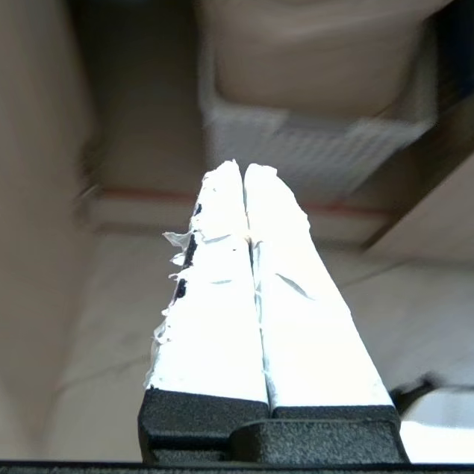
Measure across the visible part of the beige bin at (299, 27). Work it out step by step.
True size ≈ 22.2 cm
Opposite edges: (202, 27), (423, 27)
Apparent size = 423 - 202 = 221 px
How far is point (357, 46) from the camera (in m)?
0.485
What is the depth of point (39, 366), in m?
0.539
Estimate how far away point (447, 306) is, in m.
0.749
